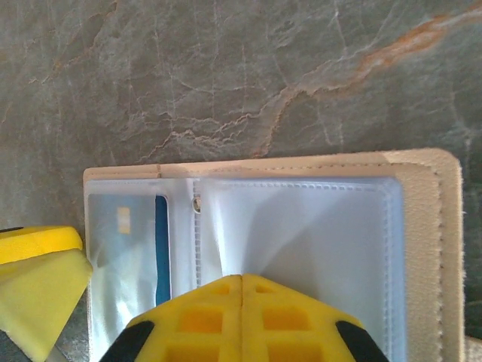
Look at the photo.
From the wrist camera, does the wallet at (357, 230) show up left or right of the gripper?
right

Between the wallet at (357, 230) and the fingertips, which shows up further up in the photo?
the wallet at (357, 230)

